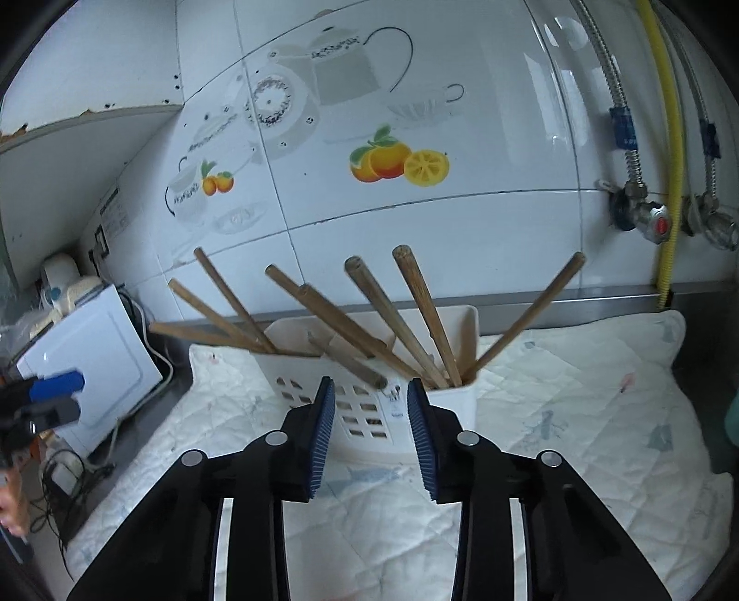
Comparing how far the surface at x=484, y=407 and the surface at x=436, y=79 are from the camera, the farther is the surface at x=484, y=407.
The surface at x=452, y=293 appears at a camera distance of 30.5 cm.
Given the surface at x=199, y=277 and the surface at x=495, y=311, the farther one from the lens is the surface at x=199, y=277.
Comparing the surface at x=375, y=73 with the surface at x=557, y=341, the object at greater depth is the surface at x=557, y=341.
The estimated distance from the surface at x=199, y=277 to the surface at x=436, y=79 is 44.6 cm.
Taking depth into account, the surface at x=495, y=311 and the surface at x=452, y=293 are 5.2 cm apart.
